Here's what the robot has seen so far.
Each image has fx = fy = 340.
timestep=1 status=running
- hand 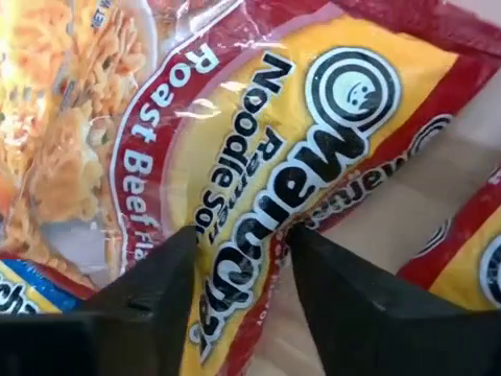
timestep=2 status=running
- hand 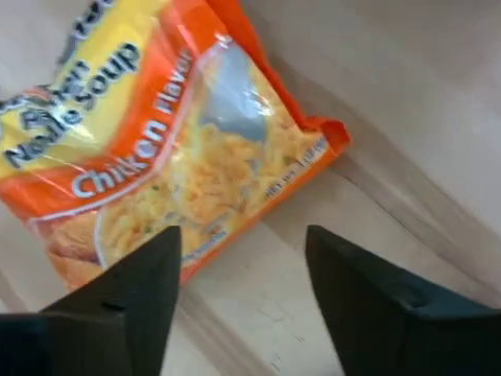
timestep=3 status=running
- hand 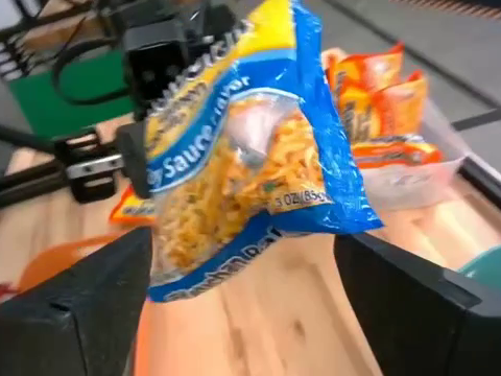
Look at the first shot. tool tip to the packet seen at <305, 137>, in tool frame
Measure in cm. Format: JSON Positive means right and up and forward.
{"right_cm": 1.0, "up_cm": 3.8, "forward_cm": -1.8}
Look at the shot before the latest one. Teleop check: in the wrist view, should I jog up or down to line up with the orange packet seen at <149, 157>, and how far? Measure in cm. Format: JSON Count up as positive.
{"up_cm": 2.3}
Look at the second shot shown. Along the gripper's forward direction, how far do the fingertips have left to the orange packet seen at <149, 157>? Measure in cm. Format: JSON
{"estimate_cm": 2.0}
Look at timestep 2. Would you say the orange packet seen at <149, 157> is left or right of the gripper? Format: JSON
{"estimate": "left"}
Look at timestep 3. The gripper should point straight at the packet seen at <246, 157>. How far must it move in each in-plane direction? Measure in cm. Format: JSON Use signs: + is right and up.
{"right_cm": 0.0, "up_cm": 2.1}
